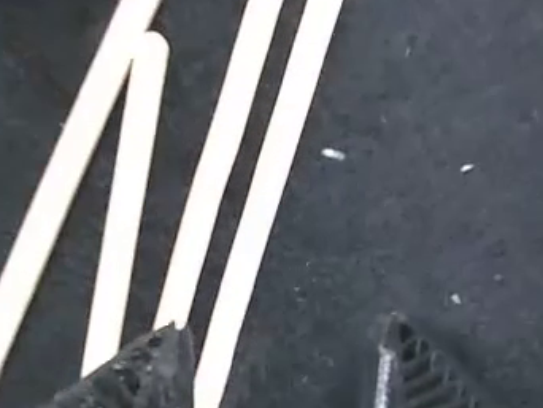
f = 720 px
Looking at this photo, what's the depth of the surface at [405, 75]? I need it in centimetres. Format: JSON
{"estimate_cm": 12.8}
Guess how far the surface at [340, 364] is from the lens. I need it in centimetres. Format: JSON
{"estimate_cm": 13.4}
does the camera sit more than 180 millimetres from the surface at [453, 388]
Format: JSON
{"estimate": false}
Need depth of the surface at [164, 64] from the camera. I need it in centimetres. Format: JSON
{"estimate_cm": 12.9}
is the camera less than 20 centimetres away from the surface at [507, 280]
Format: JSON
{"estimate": true}
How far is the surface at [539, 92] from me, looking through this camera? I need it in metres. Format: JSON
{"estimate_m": 0.131}
